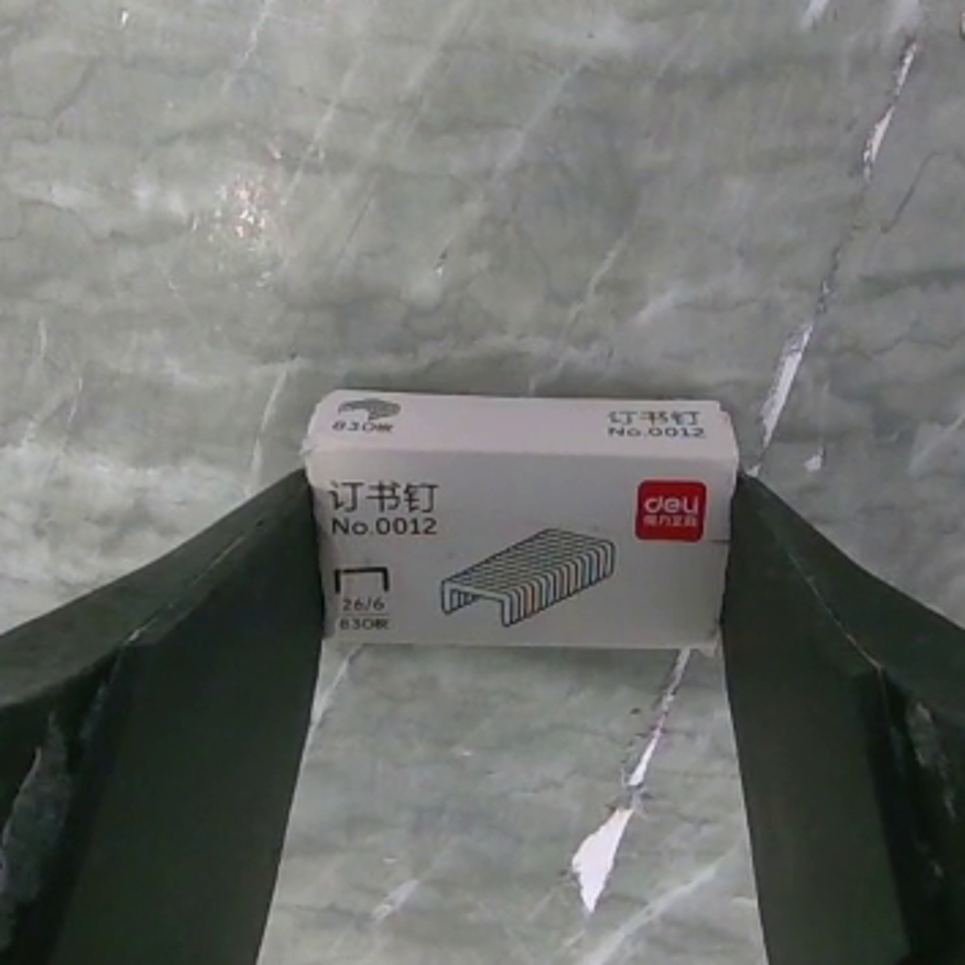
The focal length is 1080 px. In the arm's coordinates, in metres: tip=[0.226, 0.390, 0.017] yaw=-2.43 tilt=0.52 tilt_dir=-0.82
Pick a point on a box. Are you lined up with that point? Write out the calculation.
Box: at (481, 519)
Going straight down, the gripper lands at: (520, 495)
Error right in the picture ~ -0.004 m
Error up in the picture ~ 0.005 m (measured parallel to the ground, though from here the point appears below the landing spot)
Picture right, in the arm's axes = (cos(yaw), sin(yaw)) = (cos(-2.43), sin(-2.43)) = (-0.757, -0.653)
Picture up, in the arm's axes = (-sin(yaw), cos(yaw)) = (0.653, -0.757)
Move = error right * picture right + error up * picture up = -0.004 * (-0.757, -0.653) + 0.005 * (0.653, -0.757) = (0.006, -0.001) m
New position = tip + move = (0.226, 0.390) + (0.006, -0.001) = (0.232, 0.389) m
Distance to move = sqrt(0.006**2 + (-0.001)**2) = 0.006 m
Lined up (within 0.02 m)? 0.006 < 0.02, so yes
